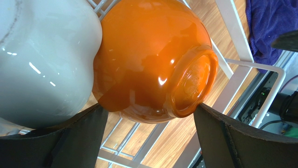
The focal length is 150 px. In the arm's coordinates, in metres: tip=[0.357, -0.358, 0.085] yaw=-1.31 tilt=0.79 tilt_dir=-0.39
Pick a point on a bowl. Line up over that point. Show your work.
Bowl: at (147, 59)
Going straight down, the gripper lands at: (123, 87)
Gap right in the picture ~ -0.027 m, after correcting for the viewing angle (in raw pixels, the point is right of the landing spot)
Gap up in the picture ~ 0.049 m
Picture right, in the arm's axes = (cos(yaw), sin(yaw)) = (cos(-1.31), sin(-1.31)) = (0.258, -0.966)
Picture up, in the arm's axes = (-sin(yaw), cos(yaw)) = (0.966, 0.258)
Move = gap right * picture right + gap up * picture up = -0.027 * (0.258, -0.966) + 0.049 * (0.966, 0.258) = (0.040, 0.039) m
New position = tip + move = (0.357, -0.358) + (0.040, 0.039) = (0.397, -0.319) m
Distance to move = sqrt(0.040**2 + 0.039**2) = 0.056 m
Lined up already (within 0.02 m)? 0.056 >= 0.02, so no
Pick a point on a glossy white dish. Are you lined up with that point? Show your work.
Glossy white dish: at (42, 59)
Going straight down, the gripper lands at: (123, 87)
Gap right in the picture ~ -0.078 m
Gap up in the picture ~ 0.052 m
Picture right, in the arm's axes = (cos(yaw), sin(yaw)) = (cos(-1.31), sin(-1.31)) = (0.258, -0.966)
Picture up, in the arm's axes = (-sin(yaw), cos(yaw)) = (0.966, 0.258)
Move = gap right * picture right + gap up * picture up = -0.078 * (0.258, -0.966) + 0.052 * (0.966, 0.258) = (0.030, 0.089) m
New position = tip + move = (0.357, -0.358) + (0.030, 0.089) = (0.387, -0.269) m
Distance to move = sqrt(0.030**2 + 0.089**2) = 0.094 m
Lined up (within 0.02 m)? 0.094 >= 0.02, so no
